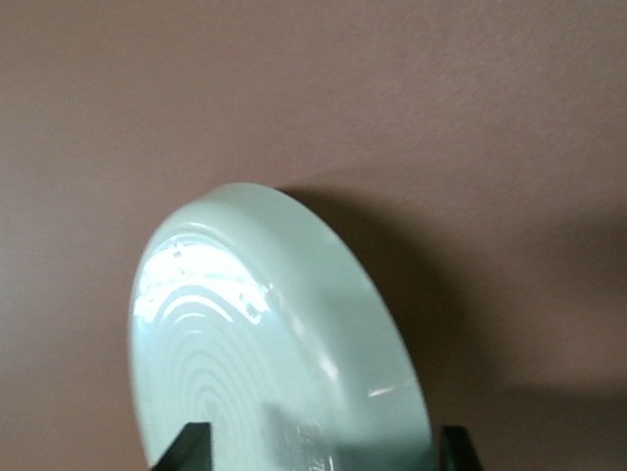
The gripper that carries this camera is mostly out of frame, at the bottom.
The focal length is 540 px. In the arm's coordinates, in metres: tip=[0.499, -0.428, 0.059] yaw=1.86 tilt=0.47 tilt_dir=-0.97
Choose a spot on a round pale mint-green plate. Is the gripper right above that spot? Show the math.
Round pale mint-green plate: pixel (263, 333)
Going straight down, the gripper lands at: (324, 448)
Gap right in the image ~ -0.019 m
Gap up in the image ~ 0.036 m
Image right, in the arm's axes = (cos(yaw), sin(yaw)) = (cos(1.86), sin(1.86)) = (-0.285, 0.958)
Image up, in the arm's axes = (-sin(yaw), cos(yaw)) = (-0.958, -0.285)
Move = gap right * image right + gap up * image up = -0.019 * (-0.285, 0.958) + 0.036 * (-0.958, -0.285) = (-0.029, -0.028) m
Target = tip + move = (0.499, -0.428) + (-0.029, -0.028) = (0.470, -0.456) m
Distance to move = sqrt((-0.029)**2 + (-0.028)**2) = 0.040 m
Lined up (within 0.02 m)? 0.040 >= 0.02, so no
